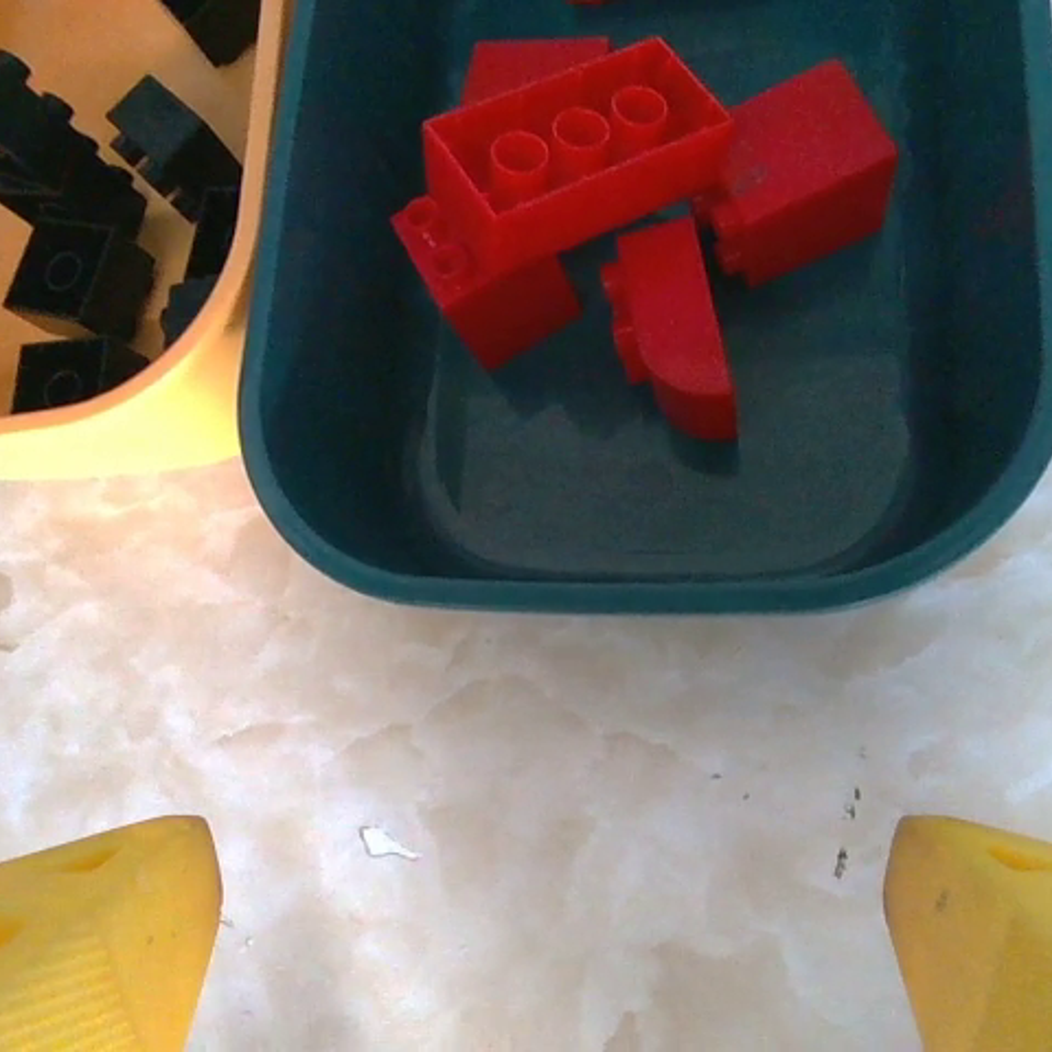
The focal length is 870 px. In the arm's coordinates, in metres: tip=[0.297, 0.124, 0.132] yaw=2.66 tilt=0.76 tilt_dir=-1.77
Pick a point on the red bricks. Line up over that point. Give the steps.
Red bricks: at (581, 143)
Where the gripper would land: (680, 816)
Error right in the image ≈ -0.010 m
Error up in the image ≈ 0.148 m
Image right, in the arm's axes = (cos(yaw), sin(yaw)) = (cos(2.66), sin(2.66)) = (-0.886, 0.463)
Image up, in the arm's axes = (-sin(yaw), cos(yaw)) = (-0.463, -0.886)
Move = error right × image right + error up × image up = -0.010 × (-0.886, 0.463) + 0.148 × (-0.463, -0.886) = (-0.060, -0.136) m
Target = tip + move = (0.297, 0.124) + (-0.060, -0.136) = (0.237, -0.012) m
Distance to move = √((-0.060)² + (-0.136)²) = 0.149 m
Lined up before the move (within 0.02 m)? 0.149 ≥ 0.02, so no
